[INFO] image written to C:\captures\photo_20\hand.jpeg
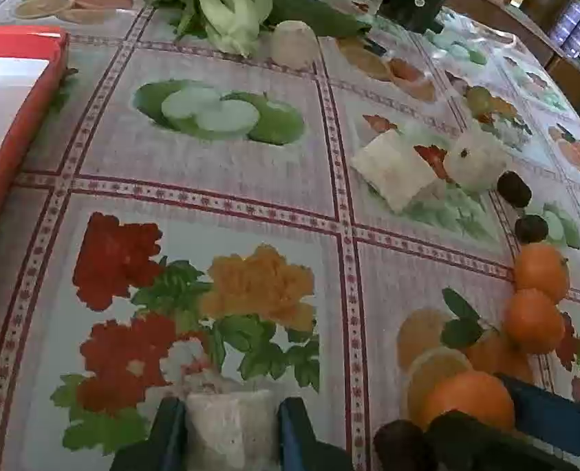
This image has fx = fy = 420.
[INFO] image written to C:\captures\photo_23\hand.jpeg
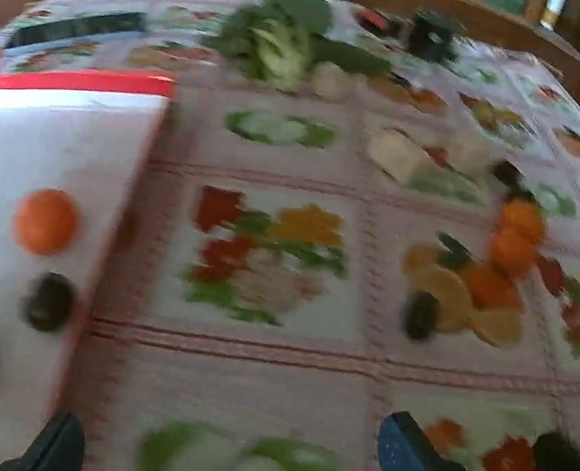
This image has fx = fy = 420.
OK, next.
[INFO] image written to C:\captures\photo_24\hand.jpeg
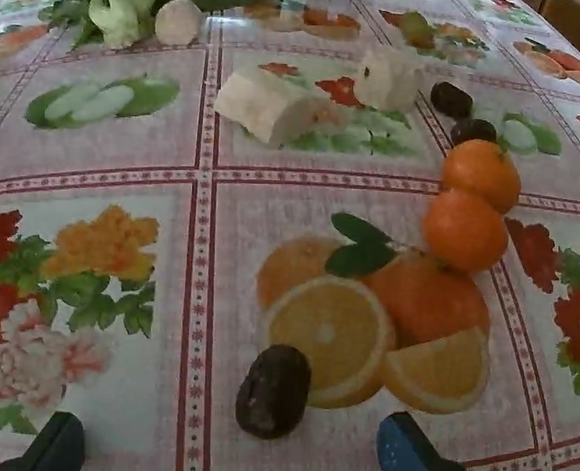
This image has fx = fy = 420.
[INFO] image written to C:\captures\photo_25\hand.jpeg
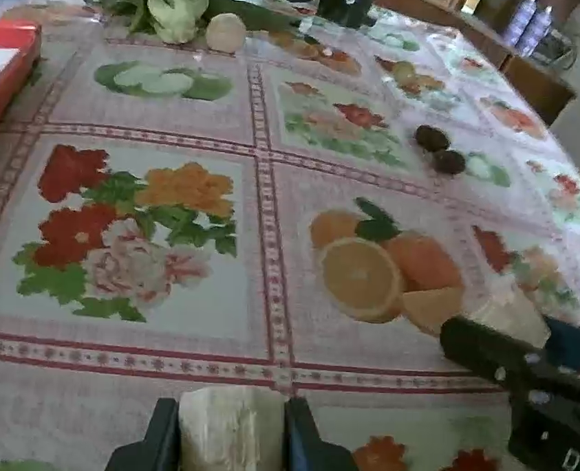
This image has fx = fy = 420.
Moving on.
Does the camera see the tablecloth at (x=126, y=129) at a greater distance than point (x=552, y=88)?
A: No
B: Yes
A
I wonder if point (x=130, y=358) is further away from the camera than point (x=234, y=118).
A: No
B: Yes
A
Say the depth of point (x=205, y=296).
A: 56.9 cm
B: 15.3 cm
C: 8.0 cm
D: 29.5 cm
B
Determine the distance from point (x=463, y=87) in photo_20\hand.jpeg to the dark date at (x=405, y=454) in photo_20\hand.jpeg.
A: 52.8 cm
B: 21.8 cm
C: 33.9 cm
C
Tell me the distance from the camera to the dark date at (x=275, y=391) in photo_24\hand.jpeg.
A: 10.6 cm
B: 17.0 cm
A
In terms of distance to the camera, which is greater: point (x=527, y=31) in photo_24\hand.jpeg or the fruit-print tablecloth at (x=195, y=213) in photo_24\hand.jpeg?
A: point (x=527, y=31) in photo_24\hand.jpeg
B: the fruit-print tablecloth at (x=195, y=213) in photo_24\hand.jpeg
A
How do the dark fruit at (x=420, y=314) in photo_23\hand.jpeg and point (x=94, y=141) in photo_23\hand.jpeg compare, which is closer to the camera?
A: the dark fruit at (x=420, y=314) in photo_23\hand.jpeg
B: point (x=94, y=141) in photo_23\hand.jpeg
A
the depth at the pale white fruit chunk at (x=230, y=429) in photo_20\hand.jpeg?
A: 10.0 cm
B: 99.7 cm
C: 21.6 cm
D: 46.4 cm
A
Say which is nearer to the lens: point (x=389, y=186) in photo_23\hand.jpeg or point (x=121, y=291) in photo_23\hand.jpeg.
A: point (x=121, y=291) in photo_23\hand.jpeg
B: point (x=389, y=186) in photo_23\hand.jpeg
A
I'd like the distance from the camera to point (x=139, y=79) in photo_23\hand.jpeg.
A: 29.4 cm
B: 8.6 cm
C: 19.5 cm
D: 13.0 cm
A
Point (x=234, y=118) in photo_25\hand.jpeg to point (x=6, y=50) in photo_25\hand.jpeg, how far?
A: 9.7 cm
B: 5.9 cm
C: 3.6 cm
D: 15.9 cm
D
